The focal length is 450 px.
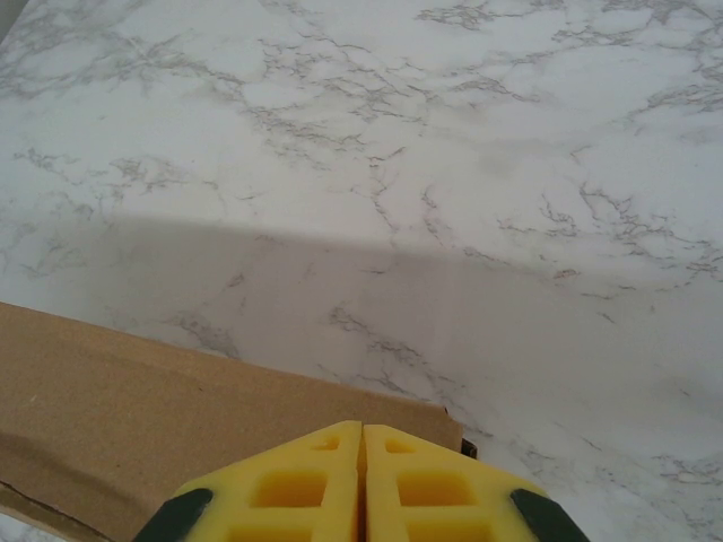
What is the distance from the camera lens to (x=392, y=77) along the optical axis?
36.4 centimetres

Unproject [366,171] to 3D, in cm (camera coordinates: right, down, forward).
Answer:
(0.4, -7.8, 33.5)

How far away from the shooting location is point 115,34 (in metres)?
0.503

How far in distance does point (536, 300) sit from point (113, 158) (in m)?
0.396

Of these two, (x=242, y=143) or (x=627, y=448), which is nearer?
(x=627, y=448)

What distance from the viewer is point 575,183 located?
11.29 inches

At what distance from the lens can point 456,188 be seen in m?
0.309

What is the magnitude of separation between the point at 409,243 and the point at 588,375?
0.134 metres

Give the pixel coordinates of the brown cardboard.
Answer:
(171, 395)

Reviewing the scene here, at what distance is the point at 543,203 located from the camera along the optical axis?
11.32 inches

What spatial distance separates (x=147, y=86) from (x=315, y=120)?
0.208m

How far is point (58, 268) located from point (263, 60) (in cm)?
26.4

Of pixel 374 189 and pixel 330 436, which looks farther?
pixel 374 189

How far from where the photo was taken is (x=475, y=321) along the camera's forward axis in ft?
0.891

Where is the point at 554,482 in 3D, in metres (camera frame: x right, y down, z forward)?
(0.100, 0.108, 0.229)

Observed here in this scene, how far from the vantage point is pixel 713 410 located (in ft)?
0.729

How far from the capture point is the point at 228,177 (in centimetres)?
37.1

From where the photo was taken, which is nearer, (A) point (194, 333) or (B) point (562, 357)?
(B) point (562, 357)
